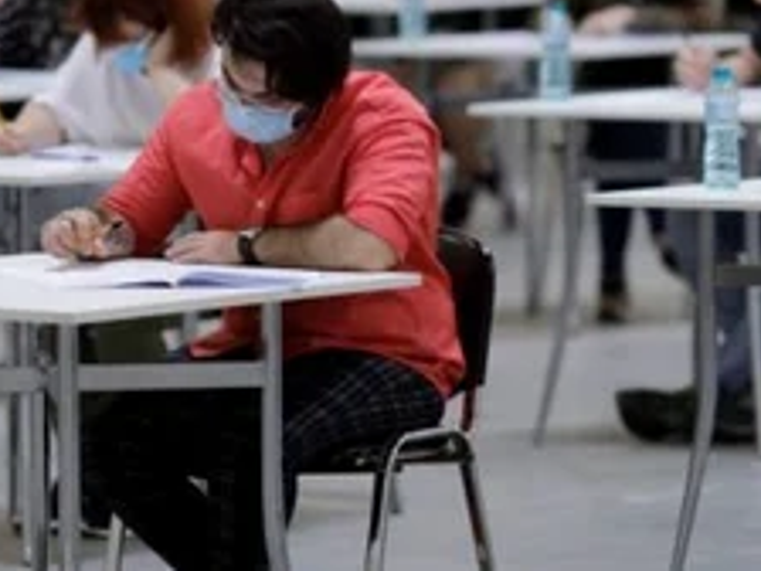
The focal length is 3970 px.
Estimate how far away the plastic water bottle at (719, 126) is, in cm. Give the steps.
Edge pixels: (722, 63), (721, 188)
Physical size: about 23.9 cm
Apparent size = sqrt((722 - 721)^2 + (188 - 63)^2) = 125 px
Depth = focal length * physical size / apparent size = 3970 * 23.9 / 125 = 759.1 cm
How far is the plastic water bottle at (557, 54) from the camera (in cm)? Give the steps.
Edge pixels: (555, 0), (555, 98)
Physical size: about 25.7 cm
Apparent size = 98 - 0 = 98 px
Depth = focal length * physical size / apparent size = 3970 * 25.7 / 98 = 1041.1 cm
